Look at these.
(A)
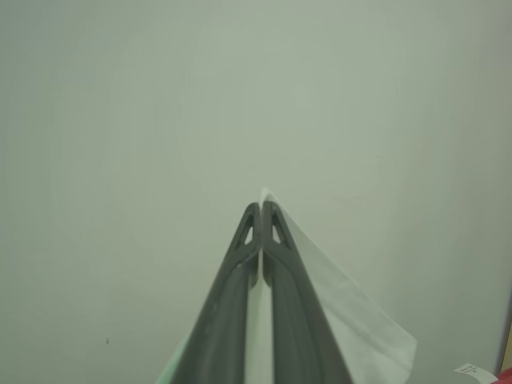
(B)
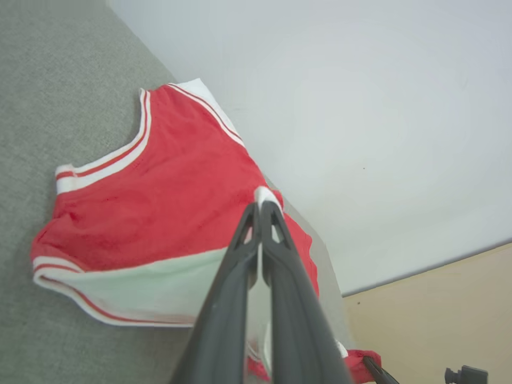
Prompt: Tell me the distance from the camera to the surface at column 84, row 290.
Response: 165 mm, roughly.

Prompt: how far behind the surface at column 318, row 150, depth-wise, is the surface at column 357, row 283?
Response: The gap is 481 mm.

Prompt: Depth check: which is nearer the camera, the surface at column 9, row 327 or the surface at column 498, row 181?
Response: The closer one is the surface at column 9, row 327.

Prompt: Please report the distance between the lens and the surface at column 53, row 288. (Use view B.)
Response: Its depth is about 154 mm.

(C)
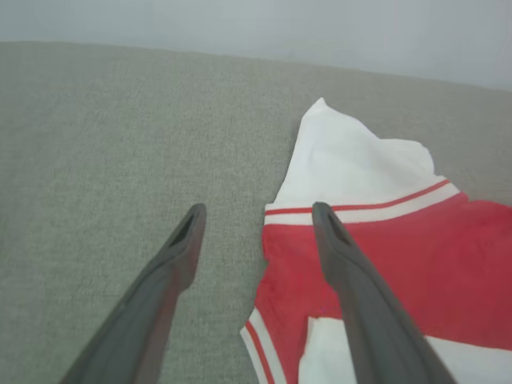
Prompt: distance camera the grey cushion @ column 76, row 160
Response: Maybe 195 mm.

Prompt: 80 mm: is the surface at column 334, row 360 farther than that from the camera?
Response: yes

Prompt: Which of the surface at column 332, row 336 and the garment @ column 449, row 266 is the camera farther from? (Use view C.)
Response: Looks like the garment @ column 449, row 266.

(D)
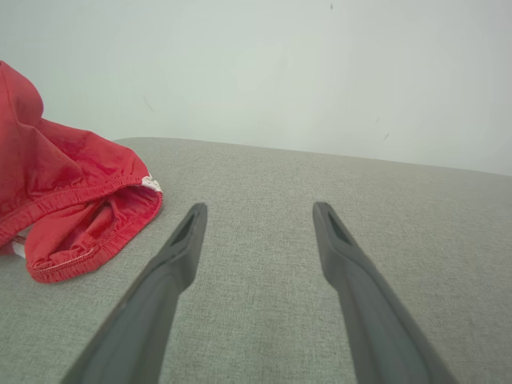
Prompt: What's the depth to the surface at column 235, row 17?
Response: Roughly 538 mm.

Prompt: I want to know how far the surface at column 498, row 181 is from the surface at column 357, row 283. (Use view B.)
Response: Looks like 668 mm.

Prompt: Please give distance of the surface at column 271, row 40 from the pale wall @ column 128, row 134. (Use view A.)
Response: Close to 301 mm.

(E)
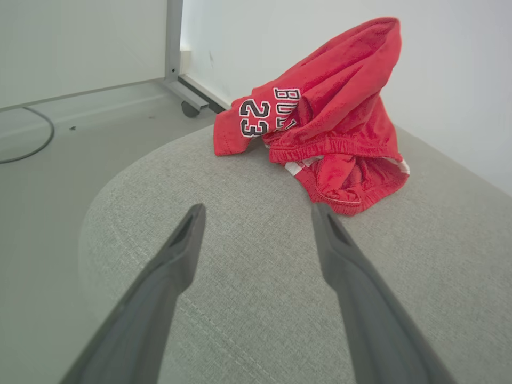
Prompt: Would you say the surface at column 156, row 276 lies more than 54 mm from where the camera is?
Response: yes

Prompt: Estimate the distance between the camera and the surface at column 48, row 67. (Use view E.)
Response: Approximately 677 mm.

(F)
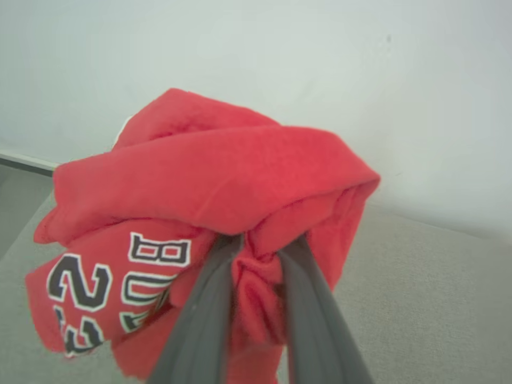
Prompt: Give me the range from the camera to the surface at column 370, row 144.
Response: It's roughly 538 mm from the lens.

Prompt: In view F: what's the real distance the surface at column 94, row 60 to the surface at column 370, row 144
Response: Roughly 530 mm.

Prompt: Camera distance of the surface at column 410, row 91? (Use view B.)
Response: About 602 mm.

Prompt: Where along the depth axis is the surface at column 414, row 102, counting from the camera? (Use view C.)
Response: Somewhere near 297 mm.

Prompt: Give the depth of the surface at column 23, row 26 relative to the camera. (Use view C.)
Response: Roughly 399 mm from the viewpoint.

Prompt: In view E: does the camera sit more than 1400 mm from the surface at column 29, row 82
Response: no

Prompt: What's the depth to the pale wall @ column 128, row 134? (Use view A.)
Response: It's 435 mm away.

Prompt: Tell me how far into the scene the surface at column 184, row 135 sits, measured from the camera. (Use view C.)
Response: Estimated at 219 mm.

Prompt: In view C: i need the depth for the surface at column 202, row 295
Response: I'd estimate 156 mm.

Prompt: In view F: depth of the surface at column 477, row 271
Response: The depth is 475 mm.

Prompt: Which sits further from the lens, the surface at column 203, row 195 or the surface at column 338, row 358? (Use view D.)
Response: The more distant is the surface at column 203, row 195.

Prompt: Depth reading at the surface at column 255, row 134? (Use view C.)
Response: 230 mm, roughly.

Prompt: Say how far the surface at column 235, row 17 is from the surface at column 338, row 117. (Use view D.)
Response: I get 307 mm.

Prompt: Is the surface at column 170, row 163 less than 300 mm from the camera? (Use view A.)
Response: no

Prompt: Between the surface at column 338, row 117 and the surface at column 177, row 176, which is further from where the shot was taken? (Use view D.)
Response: The surface at column 338, row 117 is the farther one.

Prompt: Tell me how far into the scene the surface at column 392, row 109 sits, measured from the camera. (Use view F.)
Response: About 481 mm.

